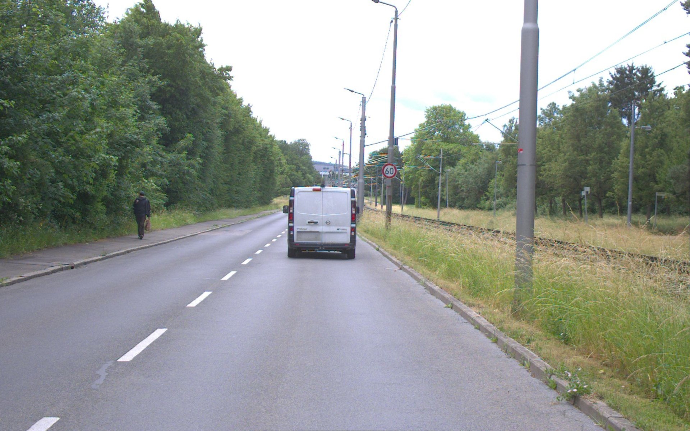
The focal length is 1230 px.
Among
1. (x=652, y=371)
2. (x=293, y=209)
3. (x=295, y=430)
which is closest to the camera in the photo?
(x=295, y=430)

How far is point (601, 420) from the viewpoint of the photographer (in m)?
8.46

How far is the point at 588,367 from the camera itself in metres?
10.5

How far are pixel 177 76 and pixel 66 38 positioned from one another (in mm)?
39018

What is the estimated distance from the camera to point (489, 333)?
14.1 meters

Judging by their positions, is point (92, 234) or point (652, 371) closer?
point (652, 371)

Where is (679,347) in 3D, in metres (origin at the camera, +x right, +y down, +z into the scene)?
(2.50, 1.01, 9.13)

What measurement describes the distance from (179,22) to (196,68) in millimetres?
3481

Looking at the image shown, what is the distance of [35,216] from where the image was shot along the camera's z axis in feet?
103

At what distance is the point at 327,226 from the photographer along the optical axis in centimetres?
3221

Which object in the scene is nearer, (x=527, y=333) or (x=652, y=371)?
(x=652, y=371)

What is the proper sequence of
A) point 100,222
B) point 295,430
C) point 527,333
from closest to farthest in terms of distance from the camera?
point 295,430 → point 527,333 → point 100,222

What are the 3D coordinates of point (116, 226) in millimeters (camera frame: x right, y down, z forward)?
(-7572, 505, 41292)

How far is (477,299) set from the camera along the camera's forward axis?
1752 cm

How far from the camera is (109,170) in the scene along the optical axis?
3838cm

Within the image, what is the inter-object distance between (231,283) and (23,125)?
9421mm

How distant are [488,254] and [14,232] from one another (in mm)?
13102

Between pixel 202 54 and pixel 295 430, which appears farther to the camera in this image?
pixel 202 54

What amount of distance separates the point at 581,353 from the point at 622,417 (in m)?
3.20

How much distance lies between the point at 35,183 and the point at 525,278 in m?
18.1

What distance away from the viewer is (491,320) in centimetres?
1494

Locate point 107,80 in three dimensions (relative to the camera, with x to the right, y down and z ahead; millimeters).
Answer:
(-7059, -3907, 36996)

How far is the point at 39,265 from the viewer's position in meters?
25.3
